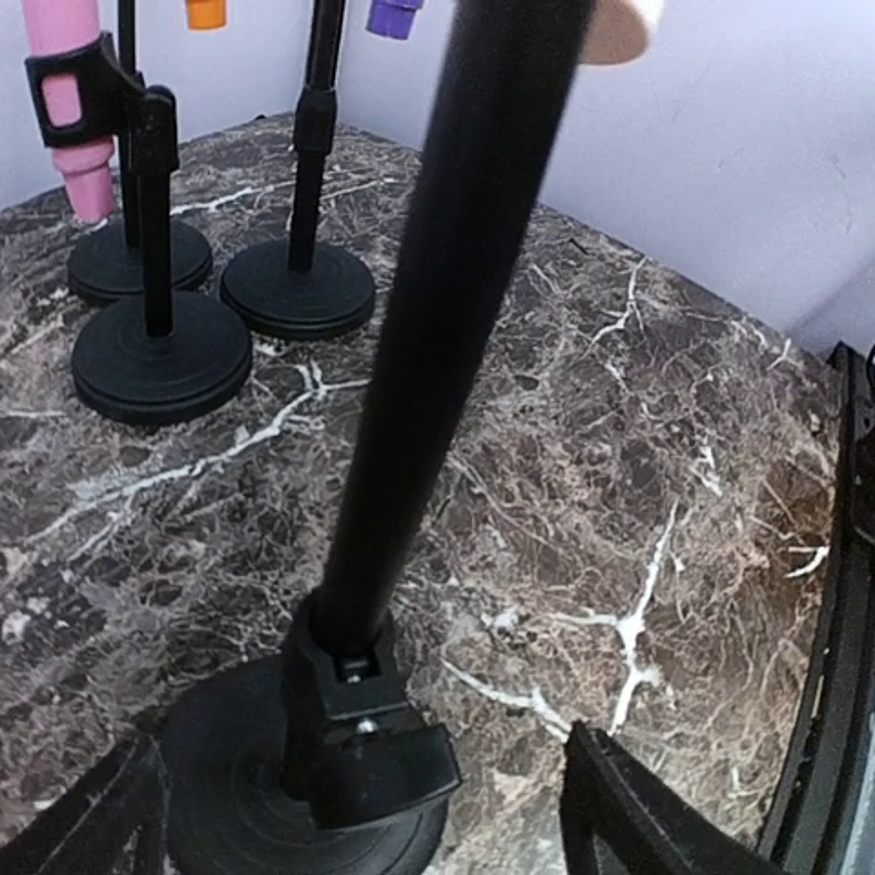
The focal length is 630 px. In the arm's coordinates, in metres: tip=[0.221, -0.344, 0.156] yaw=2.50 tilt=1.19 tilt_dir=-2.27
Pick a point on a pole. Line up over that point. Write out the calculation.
Pole: at (513, 59)
Spot straight below the gripper: (364, 771)
Gap right in the image ≈ -0.001 m
Gap up in the image ≈ 0.027 m
Image right, in the arm's axes = (cos(yaw), sin(yaw)) = (cos(2.50), sin(2.50)) = (-0.801, 0.598)
Image up, in the arm's axes = (-sin(yaw), cos(yaw)) = (-0.598, -0.801)
Move = gap right * image right + gap up * image up = -0.001 * (-0.801, 0.598) + 0.027 * (-0.598, -0.801) = (-0.015, -0.022) m
Target = tip + move = (0.221, -0.344) + (-0.015, -0.022) = (0.206, -0.366) m
Length of the move = sqrt((-0.015)^2 + (-0.022)^2) = 0.027 m
Lined up before moving (within 0.02 m)? 0.027 >= 0.02, so no
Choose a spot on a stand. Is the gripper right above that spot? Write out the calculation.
Stand: at (298, 287)
Spot straight below the gripper: (364, 771)
Gap right in the image ≈ -0.020 m
Gap up in the image ≈ 0.331 m
Image right, in the arm's axes = (cos(yaw), sin(yaw)) = (cos(2.50), sin(2.50)) = (-0.801, 0.598)
Image up, in the arm's axes = (-sin(yaw), cos(yaw)) = (-0.598, -0.801)
Move = gap right * image right + gap up * image up = -0.020 * (-0.801, 0.598) + 0.331 * (-0.598, -0.801) = (-0.182, -0.277) m
Target = tip + move = (0.221, -0.344) + (-0.182, -0.277) = (0.039, -0.621) m
Length of the move = sqrt((-0.182)^2 + (-0.277)^2) = 0.331 m
Lined up (within 0.02 m)? 0.331 >= 0.02, so no
